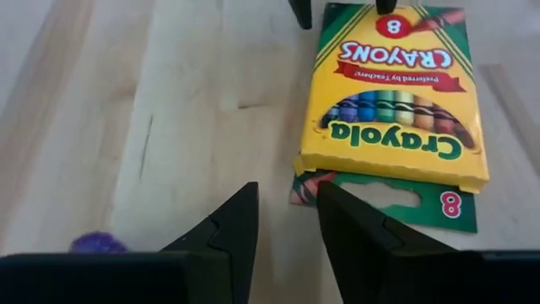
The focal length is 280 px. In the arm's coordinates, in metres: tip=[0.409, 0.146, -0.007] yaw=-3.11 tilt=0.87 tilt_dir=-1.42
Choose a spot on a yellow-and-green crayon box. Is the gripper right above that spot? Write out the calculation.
Yellow-and-green crayon box: pixel (392, 127)
Spot straight below the gripper: (295, 201)
Offset right in the image ≈ 0.041 m
Offset up in the image ≈ 0.025 m
Image right, in the arm's axes = (cos(yaw), sin(yaw)) = (cos(-3.11), sin(-3.11)) = (-1.000, -0.032)
Image up, in the arm's axes = (-sin(yaw), cos(yaw)) = (0.032, -1.000)
Move = offset right * image right + offset up * image up = 0.041 * (-1.000, -0.032) + 0.025 * (0.032, -1.000) = (-0.040, -0.026) m
Target = tip + move = (0.409, 0.146) + (-0.040, -0.026) = (0.369, 0.120) m
Length of the move = sqrt((-0.040)^2 + (-0.026)^2) = 0.048 m
Lined up (within 0.02 m)? 0.048 >= 0.02, so no
